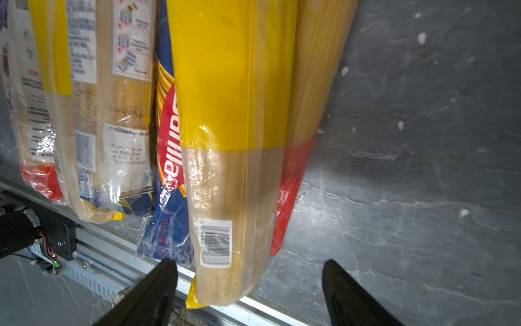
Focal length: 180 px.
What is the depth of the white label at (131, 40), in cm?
12.0
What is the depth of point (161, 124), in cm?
14.3
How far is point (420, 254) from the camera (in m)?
0.155
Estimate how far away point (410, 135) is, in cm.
14.1
